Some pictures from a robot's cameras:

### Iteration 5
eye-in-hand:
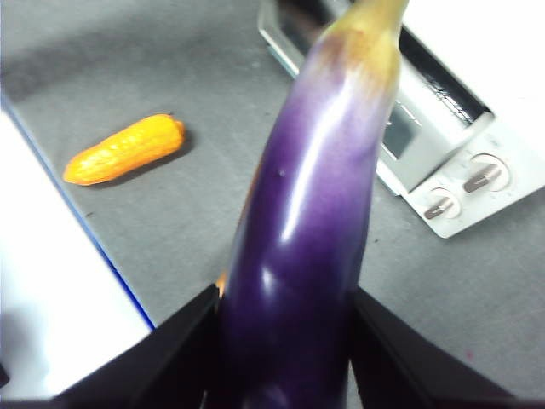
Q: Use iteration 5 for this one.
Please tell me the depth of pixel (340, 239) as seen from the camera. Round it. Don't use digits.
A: four inches

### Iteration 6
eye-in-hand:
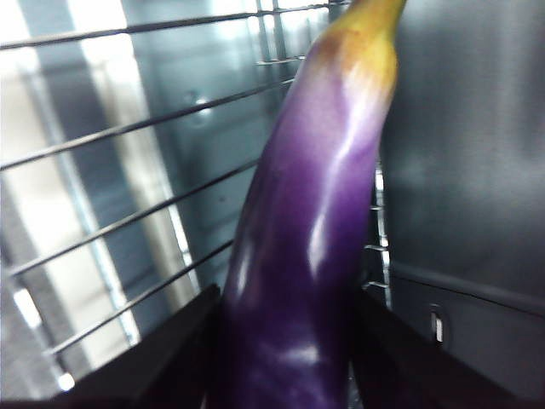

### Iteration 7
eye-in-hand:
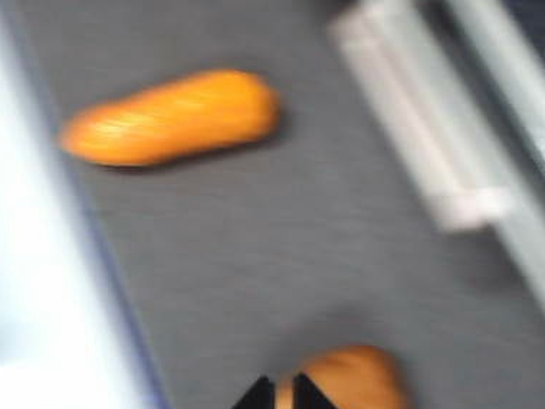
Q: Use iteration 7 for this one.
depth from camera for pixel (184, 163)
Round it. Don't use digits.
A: eighteen inches
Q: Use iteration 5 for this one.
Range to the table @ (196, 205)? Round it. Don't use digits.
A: eighteen inches
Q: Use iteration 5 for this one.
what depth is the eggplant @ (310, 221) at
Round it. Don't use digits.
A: four inches
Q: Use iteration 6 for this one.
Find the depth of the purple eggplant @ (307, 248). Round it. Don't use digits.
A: four inches
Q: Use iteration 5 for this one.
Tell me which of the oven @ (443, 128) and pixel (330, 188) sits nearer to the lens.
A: pixel (330, 188)
